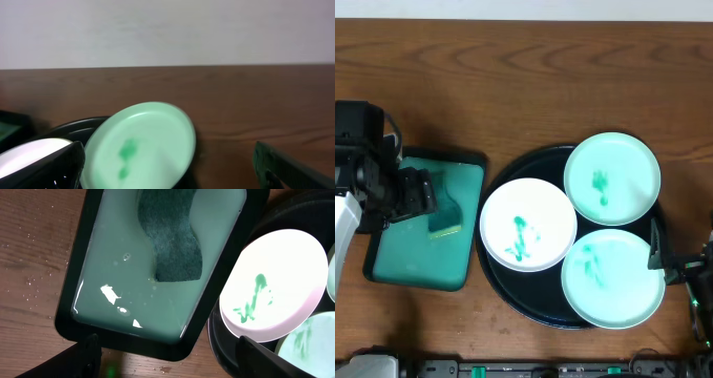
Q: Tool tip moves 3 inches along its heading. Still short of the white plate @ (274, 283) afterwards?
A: yes
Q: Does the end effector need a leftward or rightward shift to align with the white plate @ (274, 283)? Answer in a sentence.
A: Relative to the end effector, the white plate @ (274, 283) falls on the right.
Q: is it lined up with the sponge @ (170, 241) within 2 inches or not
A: yes
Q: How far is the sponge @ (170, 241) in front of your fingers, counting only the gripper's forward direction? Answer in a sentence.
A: The along-axis distance from the fingertips to the sponge @ (170, 241) works out to 5.4 inches.
